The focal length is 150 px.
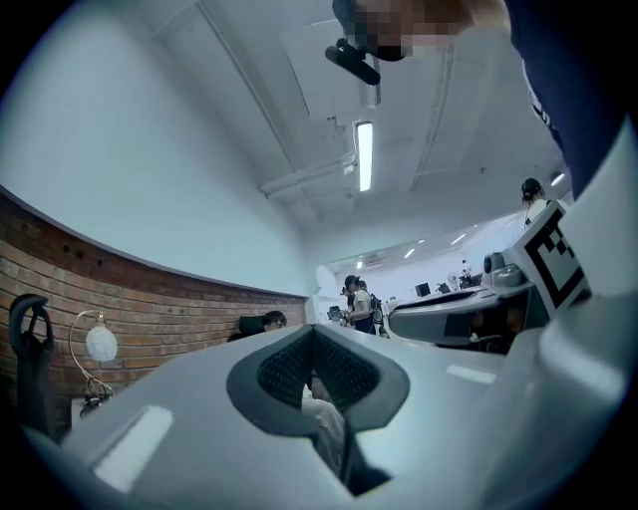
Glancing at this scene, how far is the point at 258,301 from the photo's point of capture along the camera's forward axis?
161.1 centimetres

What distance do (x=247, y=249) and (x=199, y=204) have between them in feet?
2.076

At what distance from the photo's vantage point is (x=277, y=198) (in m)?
2.523

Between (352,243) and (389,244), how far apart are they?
81.5cm

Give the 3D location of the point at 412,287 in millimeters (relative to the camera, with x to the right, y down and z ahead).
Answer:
(4044, 1435, 5599)

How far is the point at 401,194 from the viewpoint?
130.61 inches

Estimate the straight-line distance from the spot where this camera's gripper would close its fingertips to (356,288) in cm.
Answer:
209.9

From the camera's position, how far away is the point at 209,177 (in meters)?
1.054

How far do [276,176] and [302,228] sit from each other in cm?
161.8

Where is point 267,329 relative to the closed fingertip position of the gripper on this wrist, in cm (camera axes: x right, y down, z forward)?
(-39.2, 56.1, 99.9)

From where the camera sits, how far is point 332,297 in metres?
5.523

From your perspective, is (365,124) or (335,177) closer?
(365,124)

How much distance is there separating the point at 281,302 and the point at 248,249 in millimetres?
1030

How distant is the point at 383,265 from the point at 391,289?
1061mm

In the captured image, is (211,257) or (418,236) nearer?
(211,257)

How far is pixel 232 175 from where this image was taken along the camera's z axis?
4.523 feet

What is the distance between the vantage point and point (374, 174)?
8.883 feet

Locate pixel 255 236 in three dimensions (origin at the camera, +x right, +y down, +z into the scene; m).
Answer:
(-0.677, -0.189, 1.636)

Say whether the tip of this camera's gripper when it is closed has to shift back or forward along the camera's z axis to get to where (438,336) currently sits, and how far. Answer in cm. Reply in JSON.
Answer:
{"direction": "back", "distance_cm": 2.2}

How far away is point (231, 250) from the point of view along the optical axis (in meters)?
1.214

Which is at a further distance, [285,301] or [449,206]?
[449,206]

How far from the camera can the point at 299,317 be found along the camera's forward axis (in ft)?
8.533

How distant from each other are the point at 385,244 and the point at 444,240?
4021mm

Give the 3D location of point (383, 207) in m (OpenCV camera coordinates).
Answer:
(1.614, -1.087, 3.332)

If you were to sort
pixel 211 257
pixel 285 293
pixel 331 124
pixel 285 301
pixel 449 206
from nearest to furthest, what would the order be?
pixel 211 257 < pixel 331 124 < pixel 285 293 < pixel 285 301 < pixel 449 206

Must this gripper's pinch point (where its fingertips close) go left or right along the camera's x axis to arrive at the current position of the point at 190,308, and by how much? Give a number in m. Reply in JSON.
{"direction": "left", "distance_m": 0.854}

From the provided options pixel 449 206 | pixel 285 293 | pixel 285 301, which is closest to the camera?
pixel 285 293
